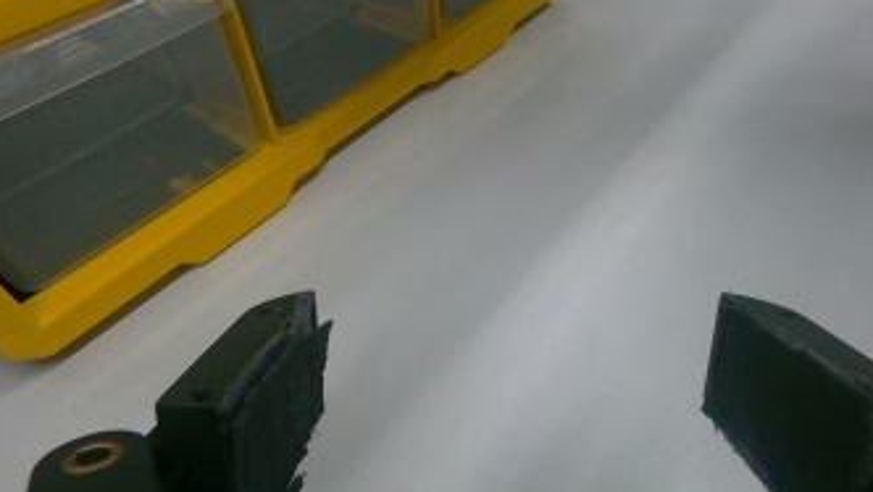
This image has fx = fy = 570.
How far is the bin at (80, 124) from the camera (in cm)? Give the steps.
Physical span ≈ 8.0 cm
Edge pixels: (42, 31), (123, 231)
Span in pixels = √((123 - 42)² + (231 - 31)²) = 216 px
Depth = focal length × physical span / span in pixels = 570 × 8.0 / 216 = 21.1 cm
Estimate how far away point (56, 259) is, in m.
0.21
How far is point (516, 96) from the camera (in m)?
0.34
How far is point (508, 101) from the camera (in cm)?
33.3
